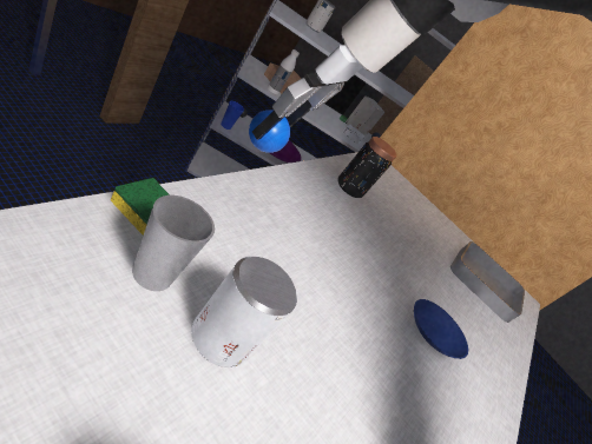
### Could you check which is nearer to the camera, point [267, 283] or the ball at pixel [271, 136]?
Point [267, 283]

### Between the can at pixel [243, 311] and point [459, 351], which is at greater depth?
Point [459, 351]

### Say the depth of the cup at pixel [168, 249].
Approx. 41.4 cm

